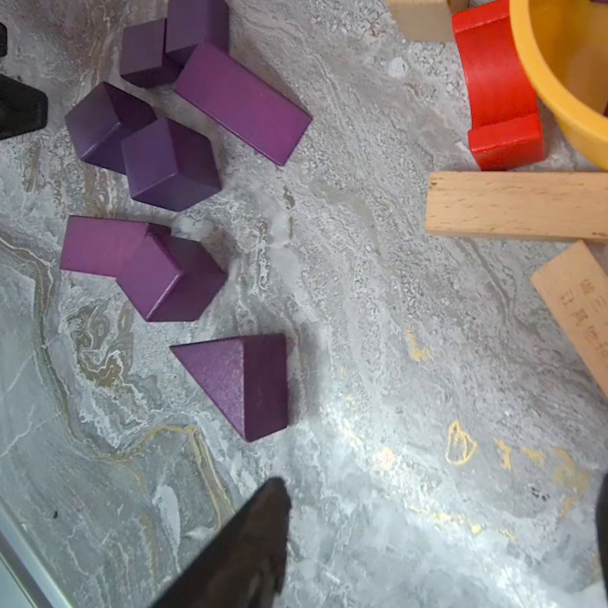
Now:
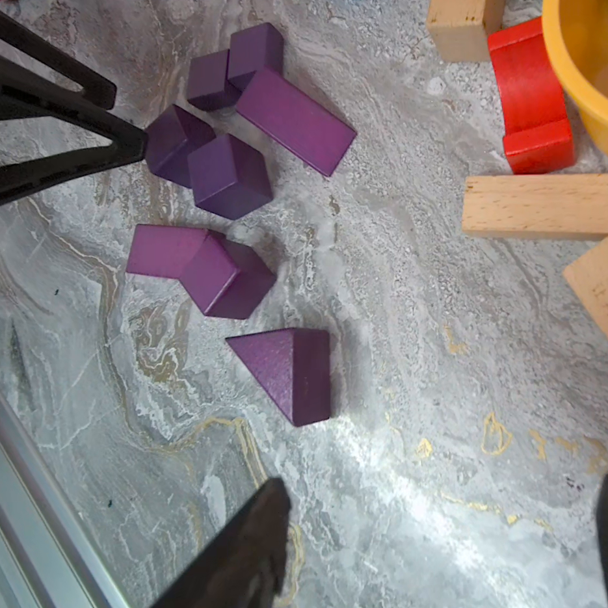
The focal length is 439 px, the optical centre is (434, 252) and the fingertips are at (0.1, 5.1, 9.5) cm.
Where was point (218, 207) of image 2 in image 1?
[159, 198]
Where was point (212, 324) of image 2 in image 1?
[158, 326]
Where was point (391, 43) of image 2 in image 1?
[348, 17]
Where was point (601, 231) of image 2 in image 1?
[571, 235]
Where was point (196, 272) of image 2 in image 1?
[136, 272]
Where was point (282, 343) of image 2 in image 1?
[231, 353]
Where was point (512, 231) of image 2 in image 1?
[478, 232]
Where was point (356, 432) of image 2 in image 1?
[315, 441]
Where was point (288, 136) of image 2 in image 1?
[235, 120]
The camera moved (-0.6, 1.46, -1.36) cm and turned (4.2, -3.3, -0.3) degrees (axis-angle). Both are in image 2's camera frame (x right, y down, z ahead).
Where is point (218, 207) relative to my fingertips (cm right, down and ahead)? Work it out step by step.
Match in image 1: (159, 198)
Lens distortion: small
Corrected for the turn = (159, 198) rotated by (-4.2, 3.3, 0.3) degrees = (195, 230)
Parallax in x = 195 - 218 = -23 px
Pixels from centre = 195 - 434 = -239 px
Depth = (focal length * move right - pixels from centre * move ahead) / parallax = (439 * (-0.6) - (-239) * (-1.36)) / (-23) = (-263.4 - 325.04) / (-23) = -588.44 / (-23) = 25.6 cm
Right of the camera ≈ -12.7 cm
Down from the camera ≈ -2.5 cm
Offset = (right, down, depth) - fingertips = (-12.7, -2.5, 25.6) - (0.1, 5.1, 9.5) = (-12.8, -7.6, 16.1) cm
Between the fingers? no
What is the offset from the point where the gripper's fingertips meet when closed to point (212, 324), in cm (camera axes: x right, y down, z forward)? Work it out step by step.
Match in image 1: (158, 326)
Lens distortion: small
Corrected for the turn = (158, 326) rotated by (-4.2, 3.3, 0.3) degrees = (188, 355)
Parallax in y = 355 - 324 = 31 px
Pixels from centre = 355 - 252 = 103 px
Depth = (focal length * move down - pixels from centre * move ahead) / parallax = (439 * 1.46 - 103 * (-1.36)) / 31 = (640.94 - (-140.08)) / 31 = 781.02 / 31 = 25.2 cm
Right of the camera ≈ -12.8 cm
Down from the camera ≈ 3.9 cm
Offset = (right, down, depth) - fingertips = (-12.8, 3.9, 25.2) - (0.1, 5.1, 9.5) = (-12.9, -1.2, 15.7) cm
Between the fingers? no
